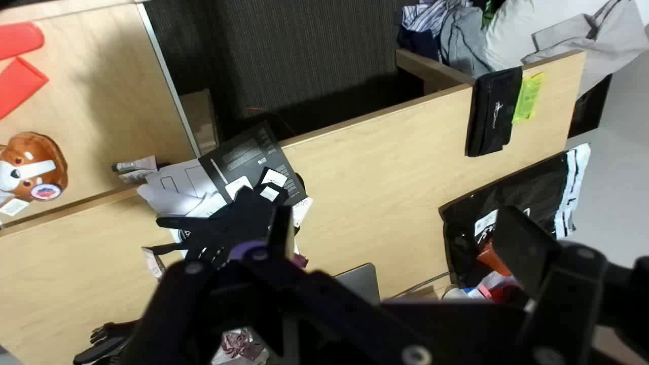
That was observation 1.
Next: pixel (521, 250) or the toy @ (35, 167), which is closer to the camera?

pixel (521, 250)

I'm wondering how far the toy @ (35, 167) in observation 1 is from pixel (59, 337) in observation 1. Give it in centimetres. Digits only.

36.8

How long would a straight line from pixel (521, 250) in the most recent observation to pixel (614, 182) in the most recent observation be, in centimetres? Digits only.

167.9

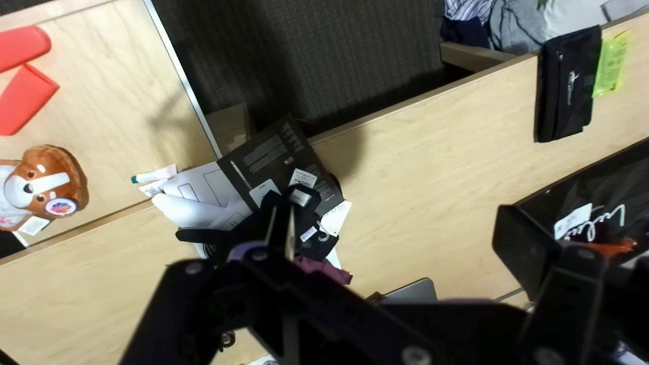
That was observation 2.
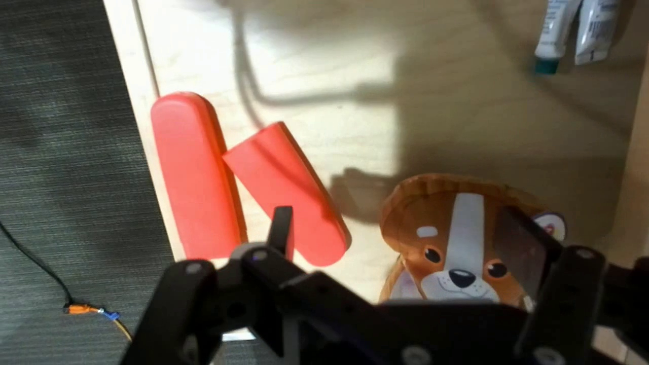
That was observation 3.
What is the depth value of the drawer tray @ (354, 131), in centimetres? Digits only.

24.7

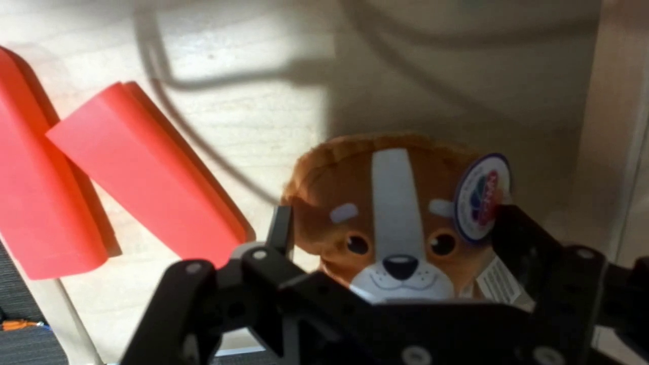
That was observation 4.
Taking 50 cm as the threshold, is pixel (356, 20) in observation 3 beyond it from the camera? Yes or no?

No

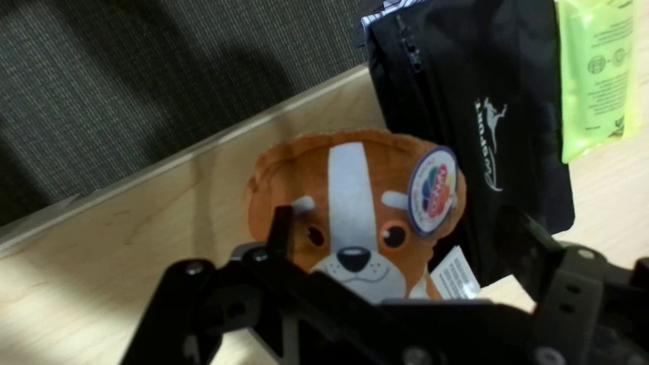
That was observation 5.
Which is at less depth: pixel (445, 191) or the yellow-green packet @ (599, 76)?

pixel (445, 191)

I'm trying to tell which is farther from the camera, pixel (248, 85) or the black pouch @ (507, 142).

pixel (248, 85)

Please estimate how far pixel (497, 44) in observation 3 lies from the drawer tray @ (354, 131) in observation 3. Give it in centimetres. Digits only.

9.9

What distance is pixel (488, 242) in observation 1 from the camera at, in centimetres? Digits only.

93.1

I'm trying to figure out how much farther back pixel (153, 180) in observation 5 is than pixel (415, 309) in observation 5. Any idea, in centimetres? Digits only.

9.7

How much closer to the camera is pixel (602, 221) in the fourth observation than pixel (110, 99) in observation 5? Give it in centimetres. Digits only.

73.2

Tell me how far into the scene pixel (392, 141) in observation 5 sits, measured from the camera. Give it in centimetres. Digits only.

16.0

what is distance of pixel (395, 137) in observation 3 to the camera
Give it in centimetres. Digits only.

24.7

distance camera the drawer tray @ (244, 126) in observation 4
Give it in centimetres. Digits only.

19.0

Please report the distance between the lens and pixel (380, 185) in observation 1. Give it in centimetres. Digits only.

75.9

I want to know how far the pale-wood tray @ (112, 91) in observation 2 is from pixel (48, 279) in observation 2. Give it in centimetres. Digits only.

30.7

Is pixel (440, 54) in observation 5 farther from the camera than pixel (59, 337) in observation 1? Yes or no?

No

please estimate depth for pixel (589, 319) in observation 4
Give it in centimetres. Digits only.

8.3

